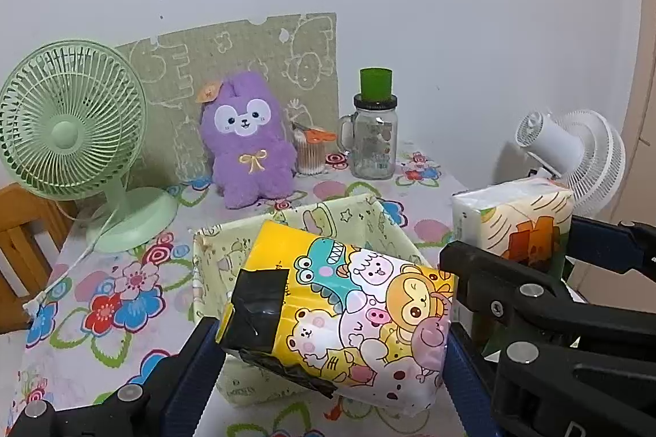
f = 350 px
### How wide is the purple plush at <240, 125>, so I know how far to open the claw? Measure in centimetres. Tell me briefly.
Somewhere near 12.1 centimeters.

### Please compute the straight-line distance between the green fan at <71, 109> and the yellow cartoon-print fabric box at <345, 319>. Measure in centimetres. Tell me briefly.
approx 39.9 centimeters

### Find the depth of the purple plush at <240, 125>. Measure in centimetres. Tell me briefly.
Roughly 51.9 centimeters from the viewpoint.

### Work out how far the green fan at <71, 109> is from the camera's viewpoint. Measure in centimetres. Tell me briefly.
Its depth is about 31.0 centimeters.

